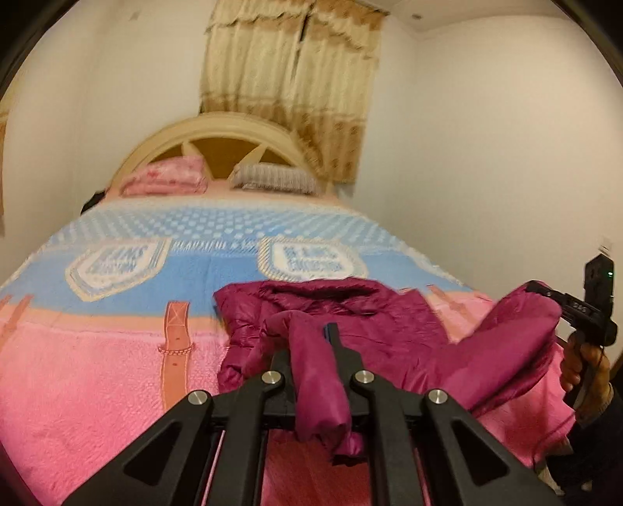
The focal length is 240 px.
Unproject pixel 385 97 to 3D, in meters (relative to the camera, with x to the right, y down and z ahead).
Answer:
(0.655, -1.592, 1.728)

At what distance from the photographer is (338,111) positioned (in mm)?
1662

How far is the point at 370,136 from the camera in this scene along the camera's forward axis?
6.262ft

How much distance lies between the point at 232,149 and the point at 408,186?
1.51 m

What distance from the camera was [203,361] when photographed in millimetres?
334

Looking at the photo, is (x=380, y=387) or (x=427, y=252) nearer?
(x=380, y=387)

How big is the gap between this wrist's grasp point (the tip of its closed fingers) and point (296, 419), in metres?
0.07

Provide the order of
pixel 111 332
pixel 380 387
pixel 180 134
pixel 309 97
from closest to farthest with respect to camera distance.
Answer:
1. pixel 380 387
2. pixel 111 332
3. pixel 180 134
4. pixel 309 97

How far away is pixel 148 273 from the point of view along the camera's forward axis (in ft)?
1.64

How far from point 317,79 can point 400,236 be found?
61.73 inches

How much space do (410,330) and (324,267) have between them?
1.142ft

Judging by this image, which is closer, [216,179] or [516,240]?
[516,240]

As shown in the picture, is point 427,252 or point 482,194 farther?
point 427,252

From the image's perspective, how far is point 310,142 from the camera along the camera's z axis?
179.1cm

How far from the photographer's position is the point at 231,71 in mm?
1271

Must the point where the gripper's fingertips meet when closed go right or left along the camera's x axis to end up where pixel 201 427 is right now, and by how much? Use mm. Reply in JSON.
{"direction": "left", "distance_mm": 31}

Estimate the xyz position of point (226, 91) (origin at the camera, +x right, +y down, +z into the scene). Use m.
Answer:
(-0.653, -1.354, 1.356)

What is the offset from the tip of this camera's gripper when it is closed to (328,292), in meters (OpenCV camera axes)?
(0.029, 0.004, 0.336)

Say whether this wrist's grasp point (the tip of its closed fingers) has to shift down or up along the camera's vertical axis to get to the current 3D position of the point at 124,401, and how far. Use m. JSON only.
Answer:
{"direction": "down", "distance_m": 0.145}

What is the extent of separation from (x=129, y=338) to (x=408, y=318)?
1.740 feet

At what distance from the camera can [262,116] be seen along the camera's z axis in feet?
5.10

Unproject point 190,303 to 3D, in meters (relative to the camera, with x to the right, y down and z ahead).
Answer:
(-0.252, 0.064, 0.448)

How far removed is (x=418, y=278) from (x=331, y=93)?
1667 millimetres

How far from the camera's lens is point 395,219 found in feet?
7.14

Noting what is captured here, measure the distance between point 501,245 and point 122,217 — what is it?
2.00m

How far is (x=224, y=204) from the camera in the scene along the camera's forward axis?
1.13 m

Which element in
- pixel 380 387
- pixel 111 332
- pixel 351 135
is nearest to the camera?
pixel 380 387
